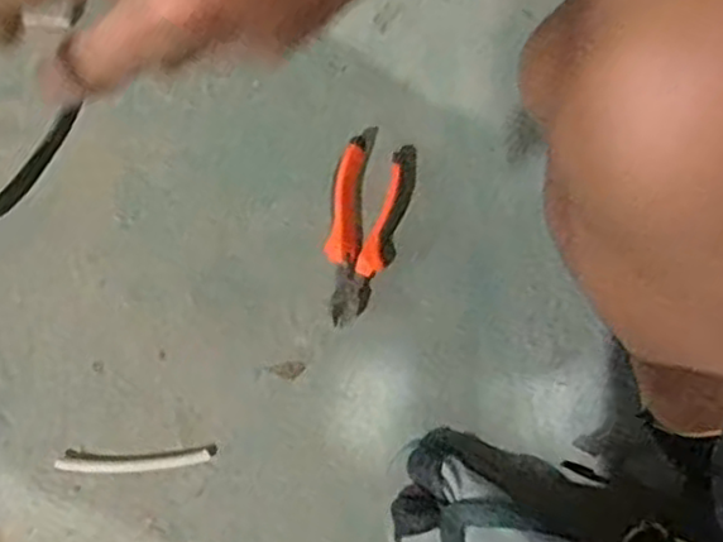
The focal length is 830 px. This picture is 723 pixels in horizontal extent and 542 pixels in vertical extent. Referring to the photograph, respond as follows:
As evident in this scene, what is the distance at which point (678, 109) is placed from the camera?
0.267m

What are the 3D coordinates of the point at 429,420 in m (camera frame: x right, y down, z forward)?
(0.055, 0.121, 0.688)

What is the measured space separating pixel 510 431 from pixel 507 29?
1.152 ft

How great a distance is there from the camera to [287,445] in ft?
2.250

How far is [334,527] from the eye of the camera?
0.673 meters

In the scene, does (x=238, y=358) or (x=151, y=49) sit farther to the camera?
(x=238, y=358)

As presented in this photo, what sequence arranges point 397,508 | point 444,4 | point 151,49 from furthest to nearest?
point 444,4 → point 397,508 → point 151,49

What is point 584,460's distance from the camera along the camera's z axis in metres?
0.677

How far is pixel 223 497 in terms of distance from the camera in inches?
26.71

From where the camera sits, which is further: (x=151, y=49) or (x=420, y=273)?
(x=420, y=273)

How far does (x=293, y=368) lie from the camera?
694 millimetres

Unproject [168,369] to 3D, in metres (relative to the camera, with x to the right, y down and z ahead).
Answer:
(-0.160, 0.081, 0.700)

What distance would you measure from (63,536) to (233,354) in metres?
0.191

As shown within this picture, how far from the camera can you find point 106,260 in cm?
71.7

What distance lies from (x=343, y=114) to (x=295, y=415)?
0.260 metres

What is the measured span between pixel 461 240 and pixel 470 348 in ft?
0.297

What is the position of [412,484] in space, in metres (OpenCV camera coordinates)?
(0.040, 0.164, 0.655)

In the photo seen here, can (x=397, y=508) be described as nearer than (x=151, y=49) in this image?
No

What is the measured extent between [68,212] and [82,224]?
0.050 feet

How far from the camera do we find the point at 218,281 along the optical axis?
2.357 feet

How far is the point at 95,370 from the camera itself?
2.289 feet

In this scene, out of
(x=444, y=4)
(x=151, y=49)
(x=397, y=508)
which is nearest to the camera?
(x=151, y=49)

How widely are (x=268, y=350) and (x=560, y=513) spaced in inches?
10.36
